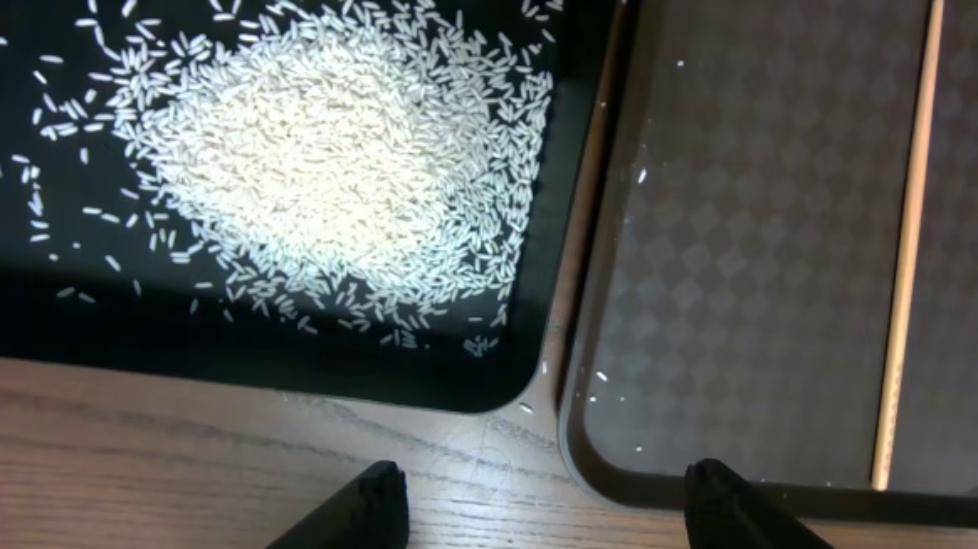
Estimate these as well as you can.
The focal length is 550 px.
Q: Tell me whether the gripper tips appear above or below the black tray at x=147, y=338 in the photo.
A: below
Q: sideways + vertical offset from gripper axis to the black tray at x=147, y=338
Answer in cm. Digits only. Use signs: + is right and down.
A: (-15.4, 3.6)
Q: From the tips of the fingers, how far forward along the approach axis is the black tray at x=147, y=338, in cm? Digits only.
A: 11.2
